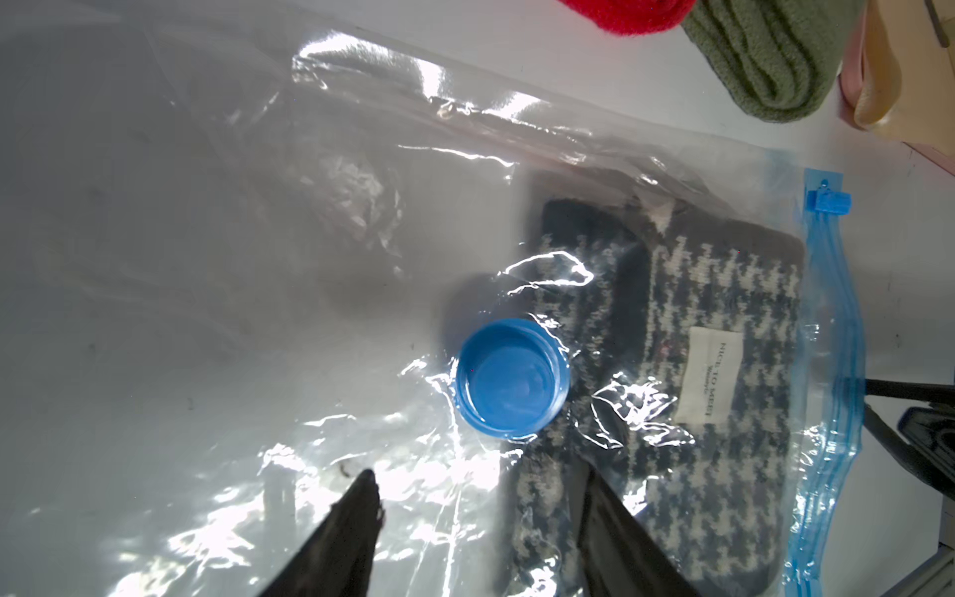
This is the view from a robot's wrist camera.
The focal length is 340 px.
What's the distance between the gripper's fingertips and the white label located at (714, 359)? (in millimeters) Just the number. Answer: 151
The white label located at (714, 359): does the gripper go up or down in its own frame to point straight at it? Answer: down
